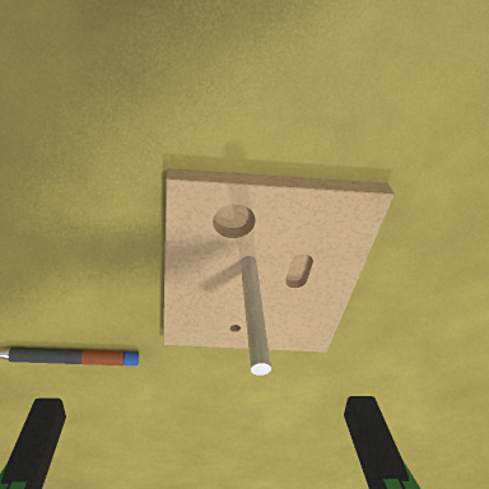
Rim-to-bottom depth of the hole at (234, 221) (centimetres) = 0.8
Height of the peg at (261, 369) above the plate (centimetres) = 6.6
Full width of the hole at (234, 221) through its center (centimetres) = 2.1
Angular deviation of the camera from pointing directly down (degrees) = 40
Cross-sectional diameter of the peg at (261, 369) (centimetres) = 0.8
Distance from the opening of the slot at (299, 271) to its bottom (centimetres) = 0.6
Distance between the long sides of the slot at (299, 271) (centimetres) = 1.2
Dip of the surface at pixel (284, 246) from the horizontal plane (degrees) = 0
